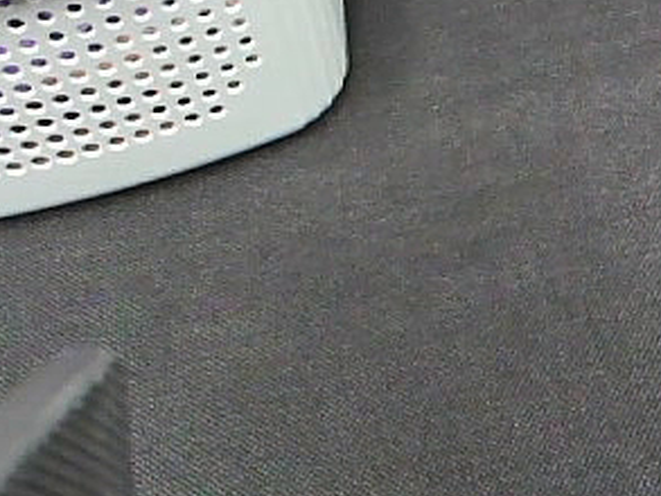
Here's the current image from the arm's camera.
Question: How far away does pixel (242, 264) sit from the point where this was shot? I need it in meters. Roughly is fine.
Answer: It's roughly 0.45 m from the lens.

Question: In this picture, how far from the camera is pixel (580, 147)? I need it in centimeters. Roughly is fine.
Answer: 45 cm, roughly.

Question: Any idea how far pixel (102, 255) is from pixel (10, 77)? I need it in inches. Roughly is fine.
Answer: 3 in or so.

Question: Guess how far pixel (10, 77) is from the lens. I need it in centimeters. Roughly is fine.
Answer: I'd say 41 cm.

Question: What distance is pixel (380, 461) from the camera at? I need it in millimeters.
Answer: Roughly 389 mm.

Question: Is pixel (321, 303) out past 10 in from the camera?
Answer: Yes

